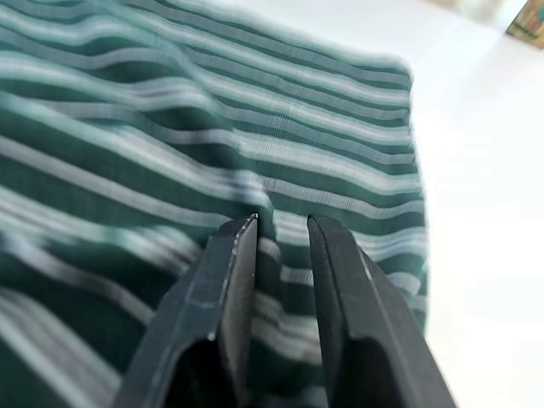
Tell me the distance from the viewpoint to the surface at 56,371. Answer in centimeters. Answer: Depth: 6.6 cm.
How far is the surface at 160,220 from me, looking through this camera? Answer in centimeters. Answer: About 8.7 cm from the camera.
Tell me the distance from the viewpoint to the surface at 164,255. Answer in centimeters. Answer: Roughly 8.1 cm from the viewpoint.
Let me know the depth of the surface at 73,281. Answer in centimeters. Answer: It's roughly 7.3 cm from the lens.
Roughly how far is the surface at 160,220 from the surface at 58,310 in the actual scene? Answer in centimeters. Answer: That's roughly 3.6 cm.
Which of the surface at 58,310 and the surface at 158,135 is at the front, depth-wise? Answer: The surface at 58,310 is the nearer one.
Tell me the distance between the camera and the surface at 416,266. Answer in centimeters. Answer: Roughly 9.7 cm.
